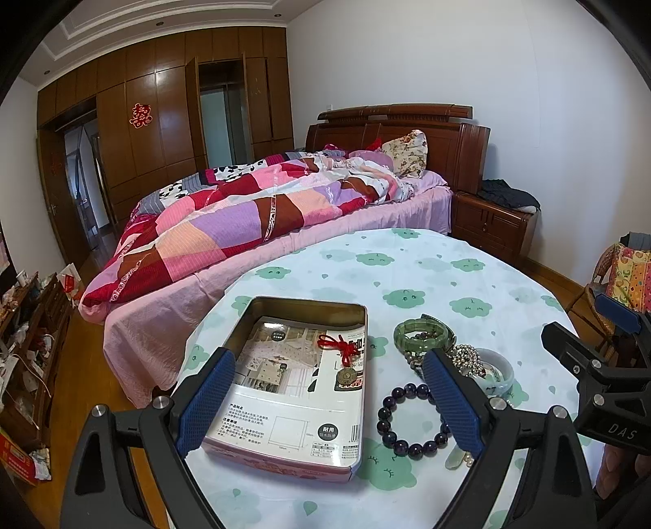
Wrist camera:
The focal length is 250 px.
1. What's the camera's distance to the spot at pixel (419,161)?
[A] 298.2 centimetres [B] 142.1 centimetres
[B] 142.1 centimetres
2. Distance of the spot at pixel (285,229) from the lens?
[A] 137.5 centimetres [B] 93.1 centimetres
[B] 93.1 centimetres
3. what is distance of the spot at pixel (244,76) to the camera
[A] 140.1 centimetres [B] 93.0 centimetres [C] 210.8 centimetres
[C] 210.8 centimetres
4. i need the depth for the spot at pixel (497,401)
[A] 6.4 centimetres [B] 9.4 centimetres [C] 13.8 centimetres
[A] 6.4 centimetres
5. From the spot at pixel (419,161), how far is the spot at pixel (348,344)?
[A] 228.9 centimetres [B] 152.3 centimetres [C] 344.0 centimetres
[B] 152.3 centimetres
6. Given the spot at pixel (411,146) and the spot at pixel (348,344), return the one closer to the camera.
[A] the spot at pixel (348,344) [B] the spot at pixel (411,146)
[A] the spot at pixel (348,344)
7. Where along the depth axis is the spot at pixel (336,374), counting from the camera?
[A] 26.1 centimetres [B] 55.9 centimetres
[A] 26.1 centimetres
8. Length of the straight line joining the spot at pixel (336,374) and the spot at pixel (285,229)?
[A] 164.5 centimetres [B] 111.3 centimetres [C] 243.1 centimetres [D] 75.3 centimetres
[D] 75.3 centimetres
